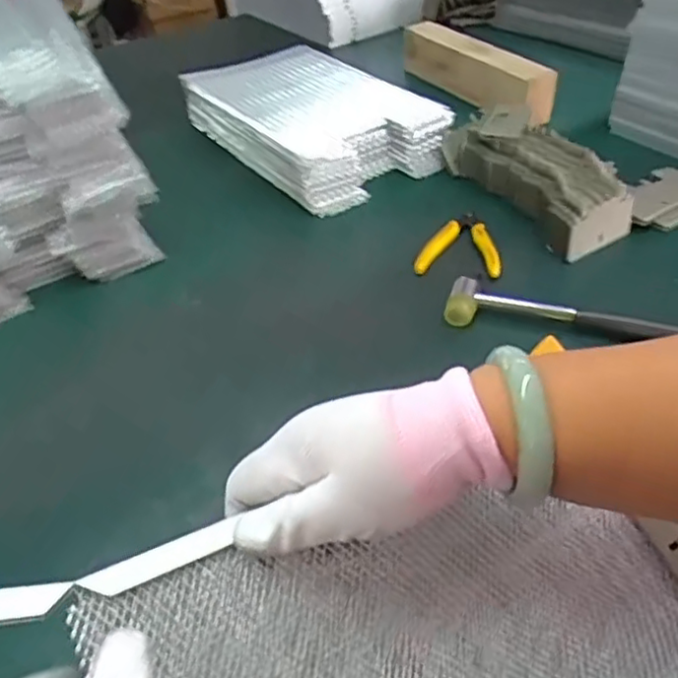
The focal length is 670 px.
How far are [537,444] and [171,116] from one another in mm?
749

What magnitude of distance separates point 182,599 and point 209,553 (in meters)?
0.022

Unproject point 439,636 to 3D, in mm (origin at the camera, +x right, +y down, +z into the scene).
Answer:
(48, 142, 320)

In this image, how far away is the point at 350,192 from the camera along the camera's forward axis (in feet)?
2.408

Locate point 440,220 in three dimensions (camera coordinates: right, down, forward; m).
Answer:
(0.109, -0.126, 0.712)

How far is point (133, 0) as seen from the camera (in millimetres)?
2173

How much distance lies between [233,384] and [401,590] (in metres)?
0.315

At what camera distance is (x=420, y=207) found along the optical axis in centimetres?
73.0

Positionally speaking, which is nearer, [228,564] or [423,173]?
[228,564]

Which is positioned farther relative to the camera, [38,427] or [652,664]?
[38,427]

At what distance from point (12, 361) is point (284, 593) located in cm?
40.8

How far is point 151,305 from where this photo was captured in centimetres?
64.7

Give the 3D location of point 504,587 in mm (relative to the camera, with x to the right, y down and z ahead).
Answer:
(84, 126, 340)

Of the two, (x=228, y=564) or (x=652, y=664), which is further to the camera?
(x=652, y=664)

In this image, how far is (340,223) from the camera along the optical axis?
71.9cm

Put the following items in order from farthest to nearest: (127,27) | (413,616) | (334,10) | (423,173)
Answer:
(127,27) → (334,10) → (423,173) → (413,616)

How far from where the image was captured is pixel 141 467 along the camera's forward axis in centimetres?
57.5

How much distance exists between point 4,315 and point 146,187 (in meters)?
0.179

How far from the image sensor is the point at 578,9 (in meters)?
1.038

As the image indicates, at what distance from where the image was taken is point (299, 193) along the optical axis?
732mm

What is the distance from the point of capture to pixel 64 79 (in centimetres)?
53.4

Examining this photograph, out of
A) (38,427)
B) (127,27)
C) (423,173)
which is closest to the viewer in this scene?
(38,427)

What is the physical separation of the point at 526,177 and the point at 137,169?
384 mm
